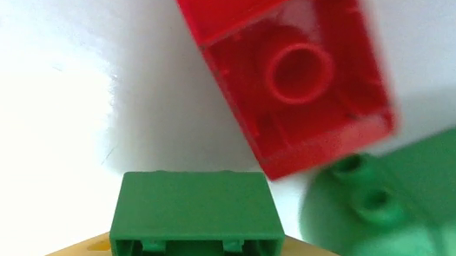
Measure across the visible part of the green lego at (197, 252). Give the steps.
True size ≈ 3.1 cm
Edge pixels: (113, 252), (280, 252)
Apparent size = 280 - 113 = 167 px
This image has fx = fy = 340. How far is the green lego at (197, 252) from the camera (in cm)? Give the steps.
Distance from the camera = focal length · true size / apparent size = 340 · 3.1 / 167 = 6.3 cm
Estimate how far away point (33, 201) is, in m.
0.118
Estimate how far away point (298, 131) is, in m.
0.079
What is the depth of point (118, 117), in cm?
10.2
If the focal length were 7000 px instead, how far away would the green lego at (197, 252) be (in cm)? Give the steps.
Distance from the camera = focal length · true size / apparent size = 7000 · 3.1 / 167 = 129.9 cm
